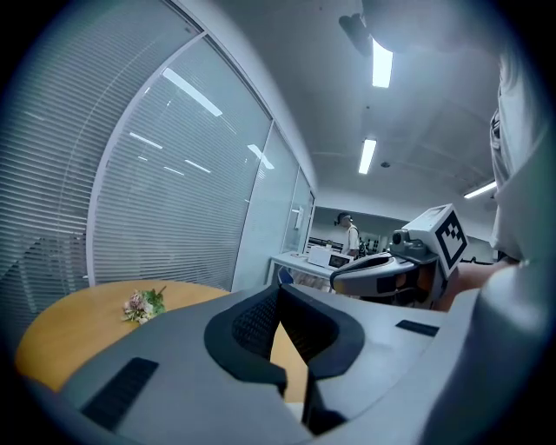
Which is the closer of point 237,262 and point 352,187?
point 237,262

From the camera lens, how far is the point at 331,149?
3.01 m

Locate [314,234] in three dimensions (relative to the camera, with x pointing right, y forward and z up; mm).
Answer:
(1353, 4640, -454)

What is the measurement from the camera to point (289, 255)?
229.2cm

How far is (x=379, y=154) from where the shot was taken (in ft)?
8.60

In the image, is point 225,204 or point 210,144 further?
point 225,204

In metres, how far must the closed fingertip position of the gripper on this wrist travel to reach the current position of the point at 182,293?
0.76

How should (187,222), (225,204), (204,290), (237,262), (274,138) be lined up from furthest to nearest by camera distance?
1. (274,138)
2. (237,262)
3. (225,204)
4. (187,222)
5. (204,290)

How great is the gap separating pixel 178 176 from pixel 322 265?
1.97 meters

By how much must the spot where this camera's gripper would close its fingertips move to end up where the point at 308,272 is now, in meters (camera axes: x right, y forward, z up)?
(0.408, 1.548, -0.625)

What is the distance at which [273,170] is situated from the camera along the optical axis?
162.3 centimetres

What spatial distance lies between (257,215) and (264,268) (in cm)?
80.6

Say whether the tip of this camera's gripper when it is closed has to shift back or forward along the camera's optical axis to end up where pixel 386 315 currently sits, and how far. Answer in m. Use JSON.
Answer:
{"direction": "back", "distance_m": 0.066}

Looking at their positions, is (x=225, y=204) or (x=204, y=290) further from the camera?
(x=225, y=204)

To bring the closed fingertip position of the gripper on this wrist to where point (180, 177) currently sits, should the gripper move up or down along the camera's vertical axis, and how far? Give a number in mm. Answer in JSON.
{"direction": "up", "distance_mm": 323}

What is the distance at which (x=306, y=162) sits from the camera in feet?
9.01

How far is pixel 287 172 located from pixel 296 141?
2.181 ft

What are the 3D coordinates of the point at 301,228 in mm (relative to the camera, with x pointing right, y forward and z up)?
(571, 3168, -156)

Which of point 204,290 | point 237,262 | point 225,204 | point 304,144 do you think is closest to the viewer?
point 204,290

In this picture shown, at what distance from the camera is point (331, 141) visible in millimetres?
2723

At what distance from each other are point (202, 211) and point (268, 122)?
50.65 inches

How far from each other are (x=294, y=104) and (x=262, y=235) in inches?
90.20

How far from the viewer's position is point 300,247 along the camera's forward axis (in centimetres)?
337.7

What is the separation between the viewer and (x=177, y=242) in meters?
0.72

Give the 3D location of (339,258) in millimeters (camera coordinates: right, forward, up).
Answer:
(885, 1744, -530)

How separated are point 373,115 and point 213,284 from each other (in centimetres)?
350.6

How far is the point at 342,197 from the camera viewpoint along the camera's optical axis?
12.992 ft
